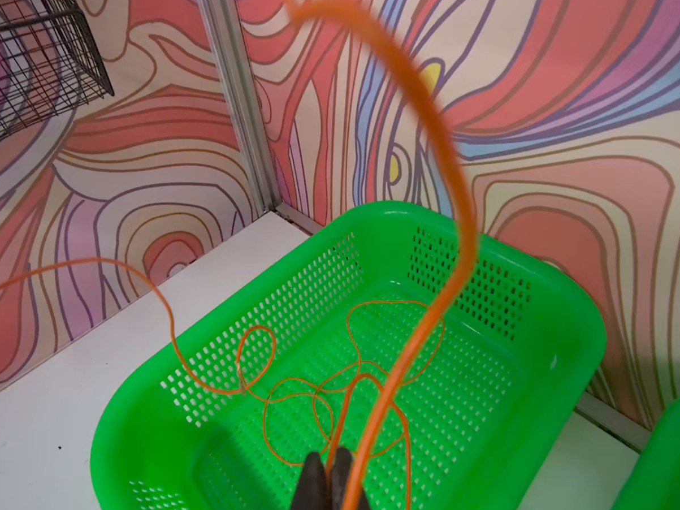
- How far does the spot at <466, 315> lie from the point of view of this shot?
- Depth: 422 millimetres.
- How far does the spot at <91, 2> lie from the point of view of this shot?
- Depth: 404 millimetres.
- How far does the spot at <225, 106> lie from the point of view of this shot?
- Depth: 563 millimetres.
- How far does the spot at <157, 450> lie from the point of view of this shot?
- Depth: 319 millimetres.
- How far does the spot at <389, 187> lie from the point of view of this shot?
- Depth: 461 millimetres.
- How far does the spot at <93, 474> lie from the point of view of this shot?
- Depth: 265 millimetres.
